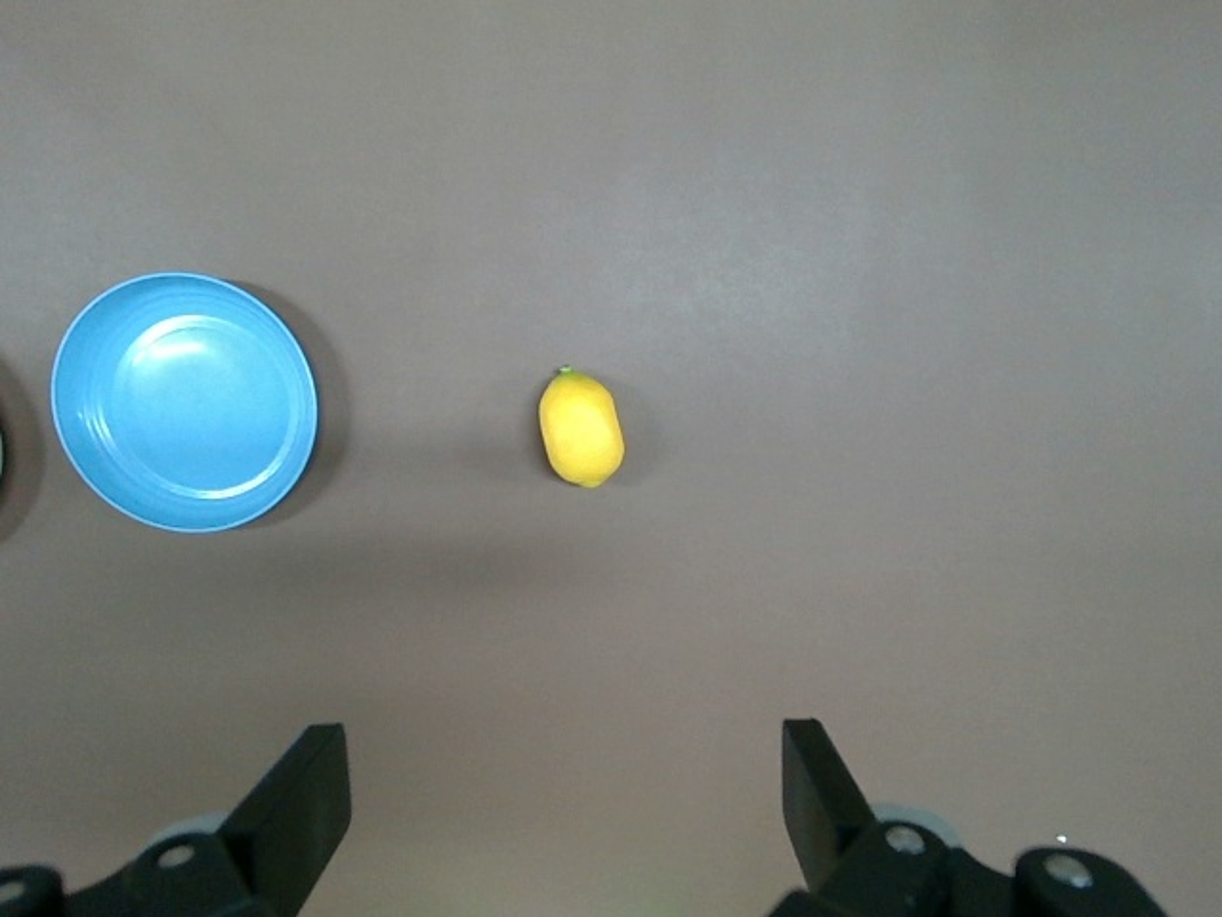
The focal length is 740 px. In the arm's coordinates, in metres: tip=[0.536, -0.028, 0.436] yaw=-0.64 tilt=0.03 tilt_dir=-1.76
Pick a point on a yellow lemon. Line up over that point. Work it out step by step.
Yellow lemon: at (583, 440)
Spot straight below the gripper: (588, 467)
Error right in the image ≈ -0.003 m
Error up in the image ≈ 0.020 m
Image right, in the arm's axes = (cos(yaw), sin(yaw)) = (cos(-0.64), sin(-0.64)) = (0.802, -0.597)
Image up, in the arm's axes = (-sin(yaw), cos(yaw)) = (0.597, 0.802)
Move = error right × image right + error up × image up = -0.003 × (0.802, -0.597) + 0.020 × (0.597, 0.802) = (0.010, 0.018) m
Goal = tip + move = (0.536, -0.028) + (0.010, 0.018) = (0.546, -0.010) m
Distance to move = √(0.010² + 0.018²) = 0.021 m
Lined up to begin with (within 0.02 m)? 0.021 ≥ 0.02, so no
